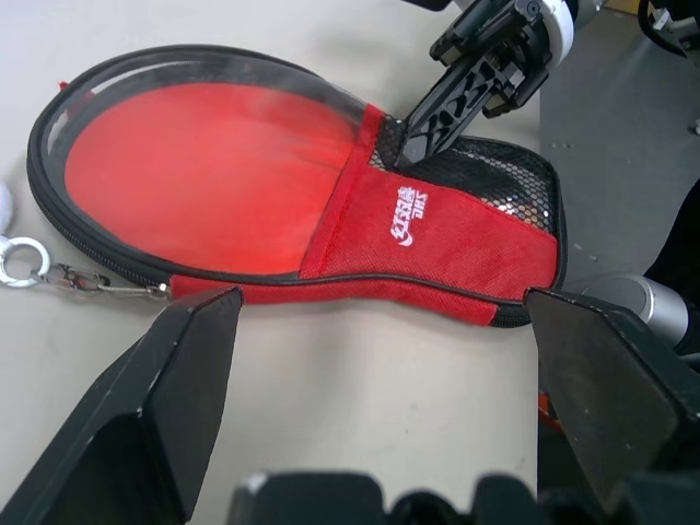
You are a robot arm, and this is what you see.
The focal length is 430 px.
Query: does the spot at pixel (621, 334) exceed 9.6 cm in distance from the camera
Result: No
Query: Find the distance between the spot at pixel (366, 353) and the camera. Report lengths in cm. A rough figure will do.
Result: It's 20 cm away.
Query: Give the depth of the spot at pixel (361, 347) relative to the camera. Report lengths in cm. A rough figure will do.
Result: The depth is 20 cm.
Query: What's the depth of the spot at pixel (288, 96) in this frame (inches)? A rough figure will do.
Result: Close to 10 in.
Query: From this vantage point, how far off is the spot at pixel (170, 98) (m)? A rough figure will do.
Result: Looks like 0.24 m.
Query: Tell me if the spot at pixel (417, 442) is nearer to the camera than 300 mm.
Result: Yes
